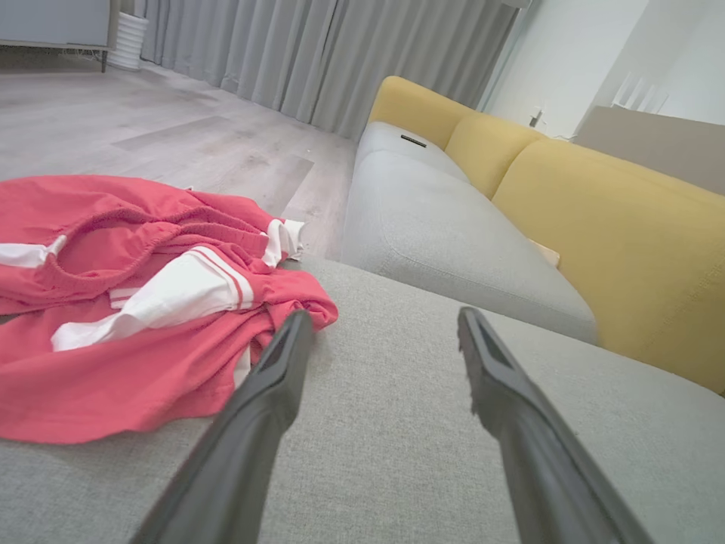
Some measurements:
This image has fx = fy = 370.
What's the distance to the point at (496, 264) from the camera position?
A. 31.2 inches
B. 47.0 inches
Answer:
A. 31.2 inches
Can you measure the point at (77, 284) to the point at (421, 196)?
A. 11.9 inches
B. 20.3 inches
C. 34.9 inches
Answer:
C. 34.9 inches
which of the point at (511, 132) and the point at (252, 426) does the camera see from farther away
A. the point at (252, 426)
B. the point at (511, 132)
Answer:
B. the point at (511, 132)
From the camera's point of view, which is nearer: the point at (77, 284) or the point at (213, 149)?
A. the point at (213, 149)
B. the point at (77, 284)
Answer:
B. the point at (77, 284)
